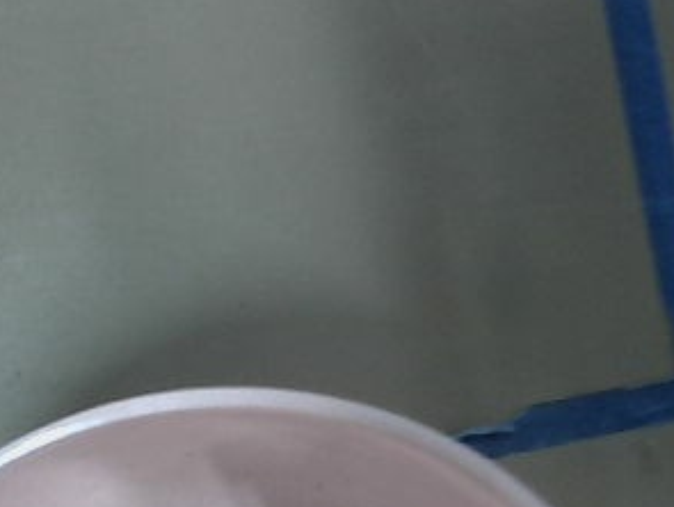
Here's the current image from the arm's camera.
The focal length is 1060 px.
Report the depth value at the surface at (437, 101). The camera depth at the surface at (437, 101) is 9.4 inches.
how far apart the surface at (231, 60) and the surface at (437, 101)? The distance from the surface at (231, 60) to the surface at (437, 101) is 1.8 inches.
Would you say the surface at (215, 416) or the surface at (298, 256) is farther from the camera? Of the two, the surface at (215, 416) and the surface at (298, 256), the farther is the surface at (298, 256).
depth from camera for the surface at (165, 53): The photo places the surface at (165, 53) at a depth of 9.2 inches.
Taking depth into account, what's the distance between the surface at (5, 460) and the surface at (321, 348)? In the real scene, the surface at (5, 460) and the surface at (321, 348) are separated by 3.5 inches, point to point.
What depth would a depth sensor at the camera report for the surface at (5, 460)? The surface at (5, 460) appears at a camera distance of 6.5 inches.
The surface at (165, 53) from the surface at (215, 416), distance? A string stretched from the surface at (165, 53) to the surface at (215, 416) would measure 3.4 inches.
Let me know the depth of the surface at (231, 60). Along the camera's viewing axis, the surface at (231, 60) is 9.3 inches out.
